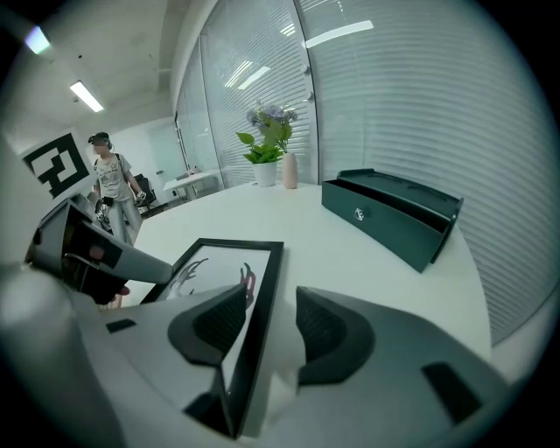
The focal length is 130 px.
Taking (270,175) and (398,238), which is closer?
(398,238)

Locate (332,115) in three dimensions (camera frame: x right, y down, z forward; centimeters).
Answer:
(18.8, -35.3, 34.5)

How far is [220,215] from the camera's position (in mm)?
326

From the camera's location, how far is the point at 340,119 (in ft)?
1.097

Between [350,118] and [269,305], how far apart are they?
1.656 ft

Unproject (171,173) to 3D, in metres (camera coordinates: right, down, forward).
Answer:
(-2.866, -1.364, 2.981)

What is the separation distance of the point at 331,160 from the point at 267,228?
1.201ft

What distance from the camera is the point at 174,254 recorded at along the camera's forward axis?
8.06 inches

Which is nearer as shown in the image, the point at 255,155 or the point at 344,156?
the point at 344,156

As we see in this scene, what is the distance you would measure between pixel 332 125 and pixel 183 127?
9.485 ft

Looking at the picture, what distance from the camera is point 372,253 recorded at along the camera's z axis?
16.1cm

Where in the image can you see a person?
(108, 183)

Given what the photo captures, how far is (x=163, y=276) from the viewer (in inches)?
4.85

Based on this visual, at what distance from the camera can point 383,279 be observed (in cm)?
12.3

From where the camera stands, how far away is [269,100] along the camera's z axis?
472 millimetres

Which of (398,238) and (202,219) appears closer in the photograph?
(398,238)

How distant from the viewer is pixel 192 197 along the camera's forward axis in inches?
57.47

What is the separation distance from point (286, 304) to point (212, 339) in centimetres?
8.3
